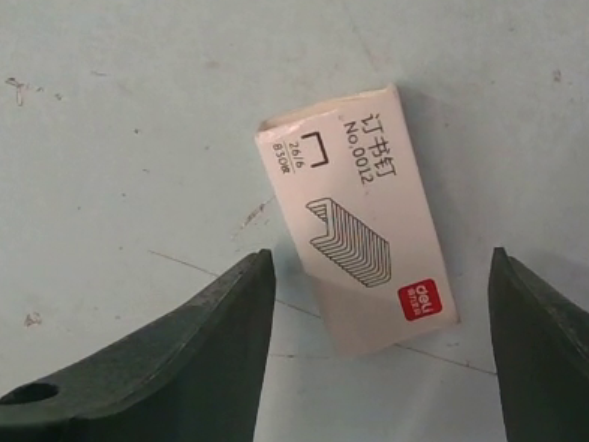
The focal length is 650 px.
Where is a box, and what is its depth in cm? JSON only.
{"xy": [334, 147], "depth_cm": 12.9}
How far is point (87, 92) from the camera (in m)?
0.143
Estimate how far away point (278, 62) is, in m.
0.142
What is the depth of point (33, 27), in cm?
13.8
